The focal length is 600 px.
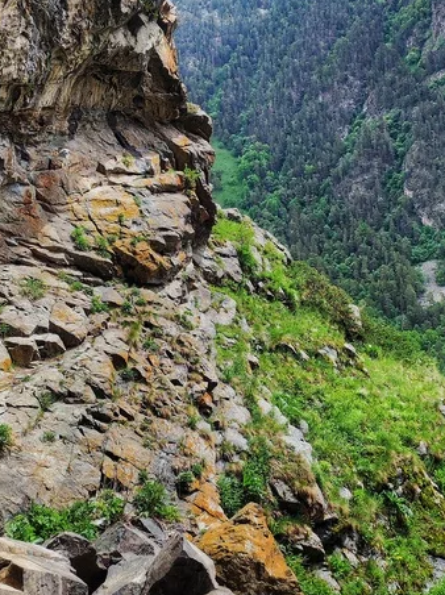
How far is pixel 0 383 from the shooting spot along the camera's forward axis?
48.2 feet

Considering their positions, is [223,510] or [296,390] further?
[296,390]

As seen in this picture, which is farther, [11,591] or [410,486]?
[410,486]

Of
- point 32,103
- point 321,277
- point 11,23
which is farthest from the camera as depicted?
point 321,277

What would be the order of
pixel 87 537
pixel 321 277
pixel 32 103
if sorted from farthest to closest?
1. pixel 321 277
2. pixel 32 103
3. pixel 87 537

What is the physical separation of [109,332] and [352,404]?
10316 millimetres

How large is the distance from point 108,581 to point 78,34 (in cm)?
1440

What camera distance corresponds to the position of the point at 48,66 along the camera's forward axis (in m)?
17.1

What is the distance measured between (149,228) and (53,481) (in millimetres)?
9525

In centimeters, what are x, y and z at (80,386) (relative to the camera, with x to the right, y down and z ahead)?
(-350, 212, 1566)

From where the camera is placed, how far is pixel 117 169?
70.8ft

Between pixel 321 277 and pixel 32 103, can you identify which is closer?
pixel 32 103

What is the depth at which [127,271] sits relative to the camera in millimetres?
19715

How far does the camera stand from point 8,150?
695 inches

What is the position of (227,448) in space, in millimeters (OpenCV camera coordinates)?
(161, 4041, 17353)

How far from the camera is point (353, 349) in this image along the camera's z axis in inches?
1125

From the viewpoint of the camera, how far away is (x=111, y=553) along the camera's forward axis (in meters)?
11.6

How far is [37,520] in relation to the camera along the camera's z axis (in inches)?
507

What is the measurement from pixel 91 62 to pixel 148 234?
628cm

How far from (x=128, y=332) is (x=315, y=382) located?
9244 mm

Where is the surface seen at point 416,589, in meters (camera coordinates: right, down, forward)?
(5.07, 7.43, 16.59)

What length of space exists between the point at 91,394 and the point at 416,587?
9799 millimetres

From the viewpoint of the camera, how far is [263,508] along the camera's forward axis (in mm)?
16304
